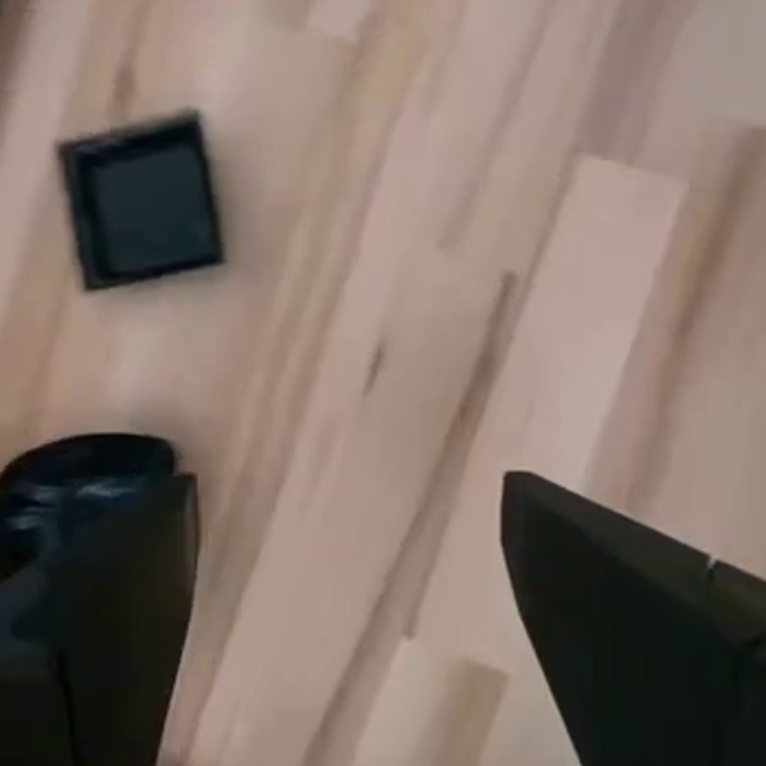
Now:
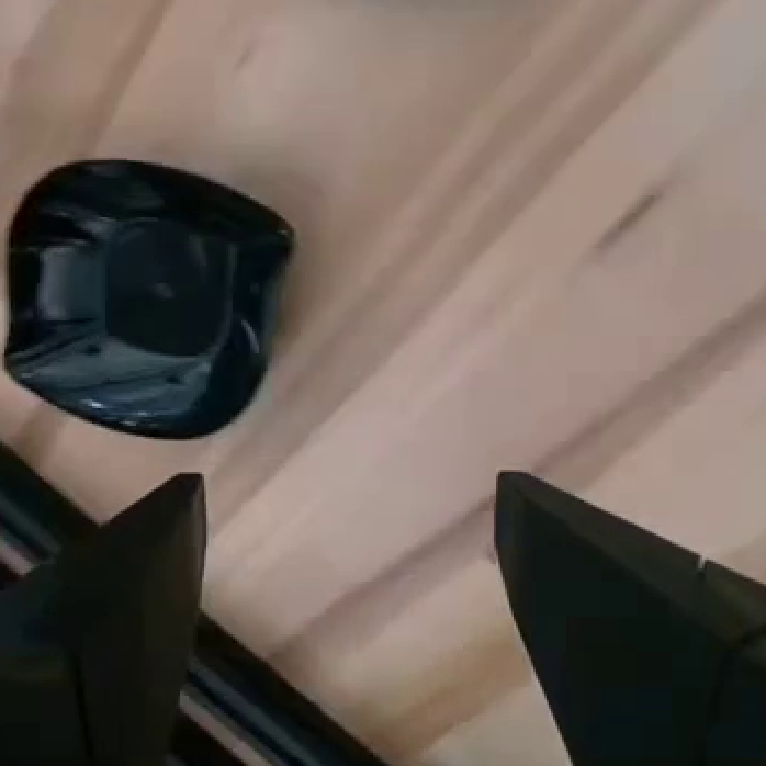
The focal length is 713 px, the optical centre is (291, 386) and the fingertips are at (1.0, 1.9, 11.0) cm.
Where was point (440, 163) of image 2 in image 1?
[254, 373]
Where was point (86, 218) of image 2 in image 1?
[38, 486]
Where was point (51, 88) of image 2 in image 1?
out of view
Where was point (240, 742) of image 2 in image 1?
out of view
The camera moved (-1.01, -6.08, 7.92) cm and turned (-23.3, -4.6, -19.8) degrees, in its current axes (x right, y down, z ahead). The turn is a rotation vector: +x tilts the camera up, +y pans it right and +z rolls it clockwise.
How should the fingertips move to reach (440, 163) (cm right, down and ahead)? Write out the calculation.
Same point in image 1: (254, 373)
Lens distortion: small
Corrected for the turn = (254, 373) rotated by (23.3, 4.6, 19.8) degrees = (371, 67)
Parallax in y = 67 - 163 = -96 px
Pixels from centre = 67 - 386 = -319 px
Depth = (focal length * move down - pixels from centre * move ahead) / parallax = (713 * (-6.08) - (-319) * 7.92) / (-96) = (-4335.04 - (-2526.48)) / (-96) = -1808.56 / (-96) = 18.8 cm
Right of the camera = (x - centre x) * depth / focal length = (440 - 291) * 18.8 / 713 = 3.9 cm
Down from the camera = (y - centre y) * depth / focal length = (163 - 386) * 18.8 / 713 = -5.9 cm
From the fingertips = (right, down, depth) - fingertips = (3.9, -5.9, 18.8) - (1.0, 1.9, 11.0) = (2.9, -7.8, 7.8) cm
Would the fingertips close on that exact spot? no
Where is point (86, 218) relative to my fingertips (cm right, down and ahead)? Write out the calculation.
Same point in image 1: (38, 486)
Lens distortion: small
Corrected for the turn = (38, 486) rotated by (23.3, 4.6, 19.8) degrees = (121, 112)
Parallax in y = 112 - 218 = -106 px
Pixels from centre = 112 - 386 = -274 px
Depth = (focal length * move down - pixels from centre * move ahead) / parallax = (713 * (-6.08) - (-274) * 7.92) / (-106) = (-4335.04 - (-2170.08)) / (-106) = -2164.96 / (-106) = 20.4 cm
Right of the camera = (x - centre x) * depth / focal length = (86 - 291) * 20.4 / 713 = -5.9 cm
Down from the camera = (y - centre y) * depth / focal length = (218 - 386) * 20.4 / 713 = -4.8 cm
From the fingertips = (right, down, depth) - fingertips = (-5.9, -4.8, 20.4) - (1.0, 1.9, 11.0) = (-6.9, -6.7, 9.4) cm
Would the fingertips close on that exact spot? no
